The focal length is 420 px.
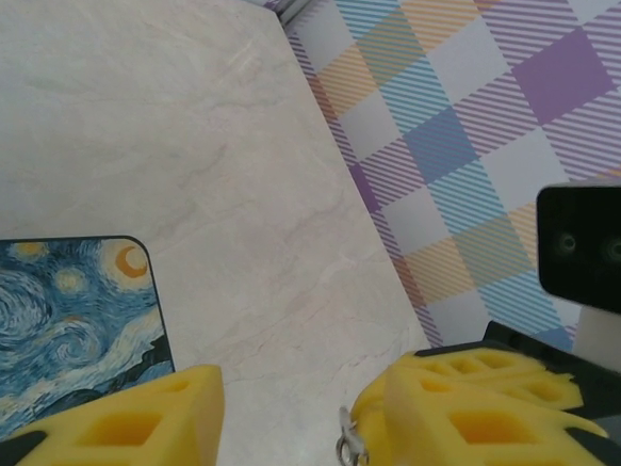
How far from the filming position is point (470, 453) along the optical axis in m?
0.058

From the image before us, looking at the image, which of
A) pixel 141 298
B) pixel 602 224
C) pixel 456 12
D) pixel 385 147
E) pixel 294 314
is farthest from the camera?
pixel 385 147

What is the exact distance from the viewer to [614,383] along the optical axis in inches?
4.90

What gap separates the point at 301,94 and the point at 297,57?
147mm

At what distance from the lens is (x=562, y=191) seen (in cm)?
14.7

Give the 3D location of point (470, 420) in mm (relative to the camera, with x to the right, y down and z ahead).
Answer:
(27, 32, 71)

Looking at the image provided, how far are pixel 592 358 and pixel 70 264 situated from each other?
244 mm

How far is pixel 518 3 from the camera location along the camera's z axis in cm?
55.0

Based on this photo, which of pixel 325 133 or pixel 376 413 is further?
pixel 325 133

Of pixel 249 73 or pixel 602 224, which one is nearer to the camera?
pixel 602 224

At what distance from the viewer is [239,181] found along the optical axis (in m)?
0.462

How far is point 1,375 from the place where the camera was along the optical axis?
0.605 ft

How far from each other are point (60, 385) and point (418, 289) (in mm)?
585

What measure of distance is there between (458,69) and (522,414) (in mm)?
627

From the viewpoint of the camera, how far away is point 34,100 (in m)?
0.324

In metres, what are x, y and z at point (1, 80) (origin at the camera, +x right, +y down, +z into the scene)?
(-0.237, -0.117, 0.310)

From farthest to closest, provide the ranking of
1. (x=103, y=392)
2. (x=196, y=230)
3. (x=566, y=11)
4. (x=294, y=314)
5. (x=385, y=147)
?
(x=385, y=147)
(x=566, y=11)
(x=294, y=314)
(x=196, y=230)
(x=103, y=392)

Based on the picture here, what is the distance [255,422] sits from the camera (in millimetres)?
359

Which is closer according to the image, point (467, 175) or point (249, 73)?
point (249, 73)

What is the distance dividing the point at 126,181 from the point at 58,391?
20.4cm

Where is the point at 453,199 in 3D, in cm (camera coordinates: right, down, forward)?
(21.8, -5.1, 64.3)

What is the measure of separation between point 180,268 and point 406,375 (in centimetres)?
31.1

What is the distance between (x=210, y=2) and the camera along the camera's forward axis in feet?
1.827
